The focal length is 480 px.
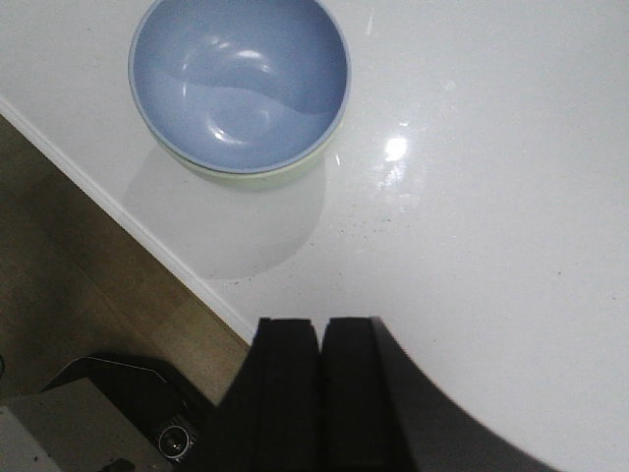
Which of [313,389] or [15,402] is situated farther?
[15,402]

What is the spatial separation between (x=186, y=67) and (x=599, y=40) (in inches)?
13.54

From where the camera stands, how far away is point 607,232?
0.346 meters

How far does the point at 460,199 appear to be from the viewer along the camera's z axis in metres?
0.354

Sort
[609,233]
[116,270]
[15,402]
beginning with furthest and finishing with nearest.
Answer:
[116,270]
[15,402]
[609,233]

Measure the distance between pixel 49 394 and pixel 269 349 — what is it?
0.802 m

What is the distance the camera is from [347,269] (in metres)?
0.332

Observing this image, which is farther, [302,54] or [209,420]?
[302,54]

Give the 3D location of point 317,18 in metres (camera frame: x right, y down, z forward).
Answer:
(0.004, -0.133, 0.314)

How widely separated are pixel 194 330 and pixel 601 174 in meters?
0.901

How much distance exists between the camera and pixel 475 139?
1.229 feet

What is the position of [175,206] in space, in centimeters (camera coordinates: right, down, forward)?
(-9.8, -1.3, 34.8)

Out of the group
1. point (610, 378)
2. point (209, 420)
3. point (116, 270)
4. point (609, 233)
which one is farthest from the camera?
point (116, 270)

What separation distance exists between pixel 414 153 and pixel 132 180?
8.30 inches

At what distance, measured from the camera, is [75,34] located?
40.7cm

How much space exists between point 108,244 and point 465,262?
3.320ft

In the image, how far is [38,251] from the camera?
1.154 metres

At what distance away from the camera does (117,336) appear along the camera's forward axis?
1077 millimetres

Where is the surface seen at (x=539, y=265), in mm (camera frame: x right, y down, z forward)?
(157, 28, 336)

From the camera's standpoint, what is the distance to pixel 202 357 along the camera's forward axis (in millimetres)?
1056

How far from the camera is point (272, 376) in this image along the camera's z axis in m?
0.088

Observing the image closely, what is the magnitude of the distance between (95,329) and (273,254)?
90.1 cm

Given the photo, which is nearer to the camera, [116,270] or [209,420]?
[209,420]
